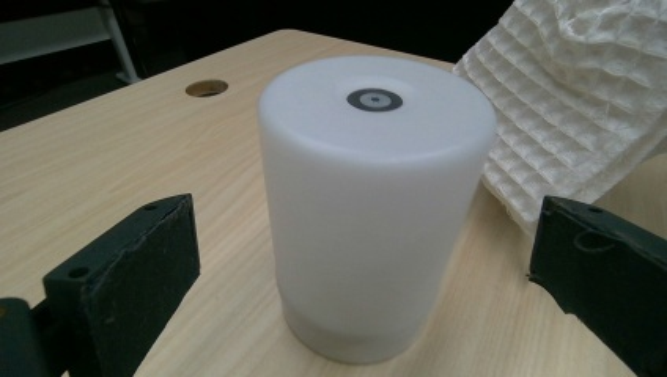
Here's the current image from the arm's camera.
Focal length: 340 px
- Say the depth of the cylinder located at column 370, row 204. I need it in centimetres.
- 10.3 cm
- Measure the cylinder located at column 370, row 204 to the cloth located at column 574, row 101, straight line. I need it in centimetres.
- 13.7 cm
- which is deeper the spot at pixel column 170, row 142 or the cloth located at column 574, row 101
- the spot at pixel column 170, row 142
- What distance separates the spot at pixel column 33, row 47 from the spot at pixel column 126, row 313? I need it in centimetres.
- 217.7 cm
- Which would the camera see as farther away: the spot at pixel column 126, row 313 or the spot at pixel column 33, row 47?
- the spot at pixel column 33, row 47
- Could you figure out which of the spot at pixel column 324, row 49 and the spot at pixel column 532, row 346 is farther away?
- the spot at pixel column 324, row 49
